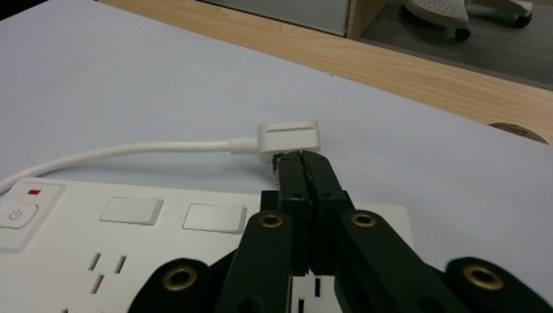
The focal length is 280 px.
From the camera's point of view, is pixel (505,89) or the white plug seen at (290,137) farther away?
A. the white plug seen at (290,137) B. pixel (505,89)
B

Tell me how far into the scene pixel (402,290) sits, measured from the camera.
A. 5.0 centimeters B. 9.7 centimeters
A

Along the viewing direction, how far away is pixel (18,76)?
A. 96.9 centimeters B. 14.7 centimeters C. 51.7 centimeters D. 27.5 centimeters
D

